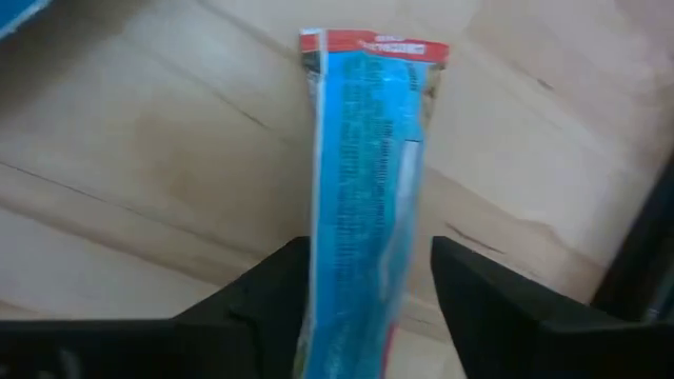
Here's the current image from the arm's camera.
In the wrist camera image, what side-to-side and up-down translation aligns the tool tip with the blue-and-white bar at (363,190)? Left 0.4 cm, up 2.5 cm
